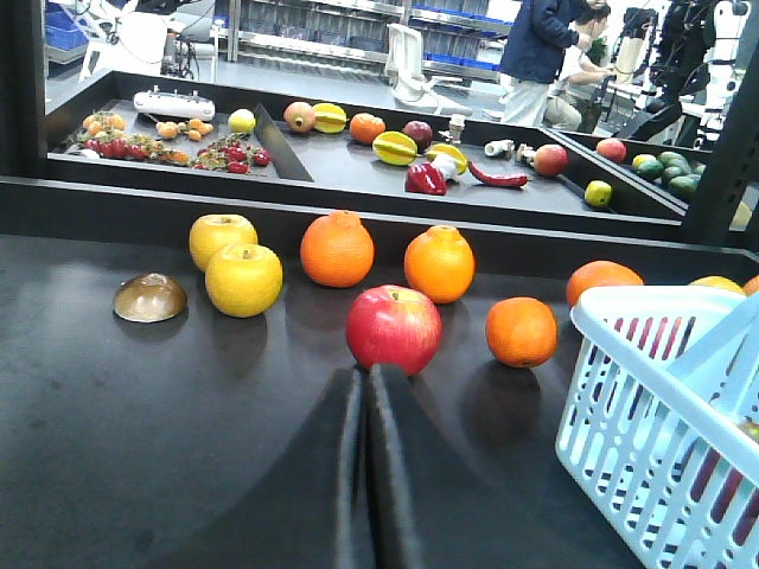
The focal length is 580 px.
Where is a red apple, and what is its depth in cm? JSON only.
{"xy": [552, 159], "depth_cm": 144.1}
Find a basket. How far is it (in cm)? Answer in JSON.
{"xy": [649, 439], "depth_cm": 41.2}
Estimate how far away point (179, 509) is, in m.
0.40
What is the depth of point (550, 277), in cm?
90.4
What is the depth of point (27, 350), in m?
0.53
